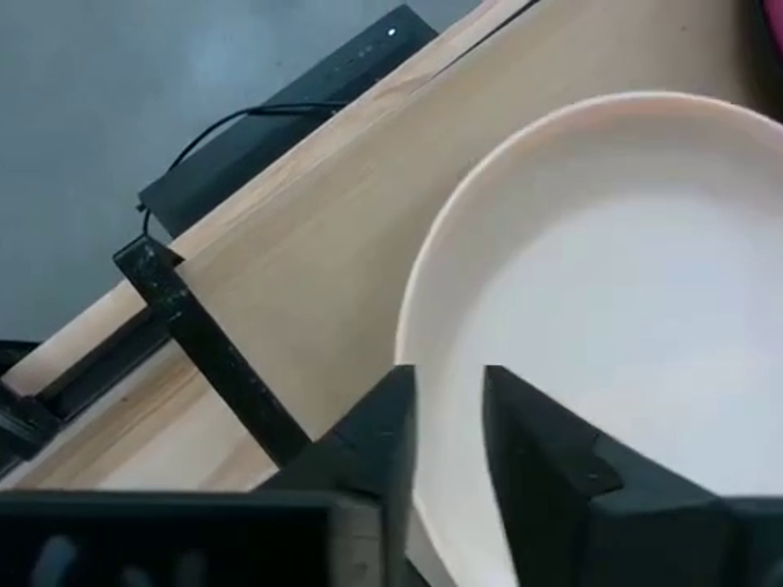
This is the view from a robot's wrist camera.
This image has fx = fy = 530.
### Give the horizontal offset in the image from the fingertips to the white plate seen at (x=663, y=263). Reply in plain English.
The arm's lateral step to align the jaws with the white plate seen at (x=663, y=263) is 81 mm right.

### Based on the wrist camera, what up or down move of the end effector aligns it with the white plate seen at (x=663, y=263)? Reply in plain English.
In tool coordinates, the vertical delta from the gripper's pointing axis to the white plate seen at (x=663, y=263) is 3 mm up.

